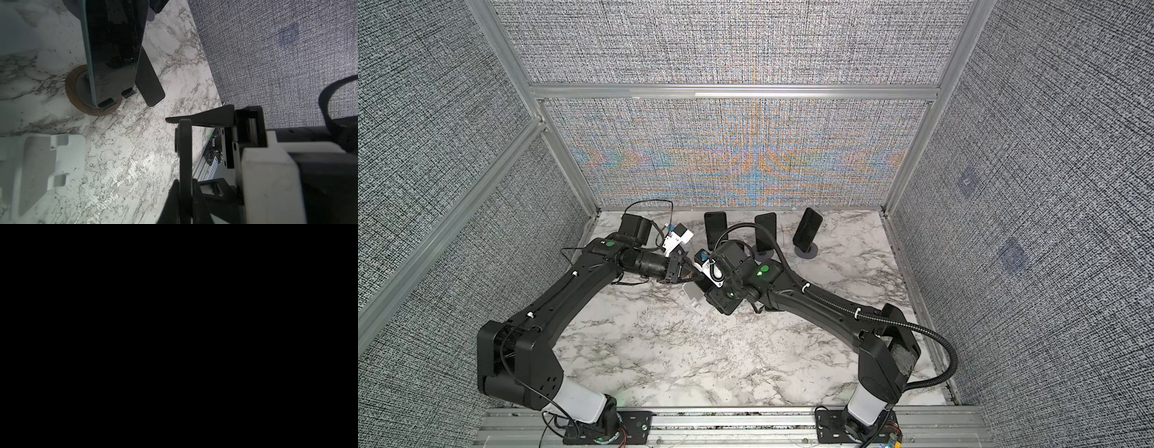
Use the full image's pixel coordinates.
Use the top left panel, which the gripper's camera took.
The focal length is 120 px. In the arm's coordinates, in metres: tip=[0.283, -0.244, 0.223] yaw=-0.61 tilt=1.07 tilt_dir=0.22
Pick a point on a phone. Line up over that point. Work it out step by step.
Phone: at (183, 151)
Going straight down, the gripper lands at: (90, 165)
Offset right in the picture ≈ -0.012 m, ignoring height (the point only appears right of the landing spot because of the viewpoint)
Offset up in the picture ≈ 0.024 m
Picture right, in the arm's axes = (cos(yaw), sin(yaw)) = (cos(-0.61), sin(-0.61)) = (0.820, -0.573)
Picture up, in the arm's axes = (-sin(yaw), cos(yaw)) = (0.573, 0.820)
Move = offset right × picture right + offset up × picture up = -0.012 × (0.820, -0.573) + 0.024 × (0.573, 0.820) = (0.004, 0.027) m
Goal = tip + move = (0.283, -0.244) + (0.004, 0.027) = (0.287, -0.217) m
Length of the move = √(0.004² + 0.027²) = 0.027 m
Lined up already (within 0.02 m)? 0.027 ≥ 0.02, so no
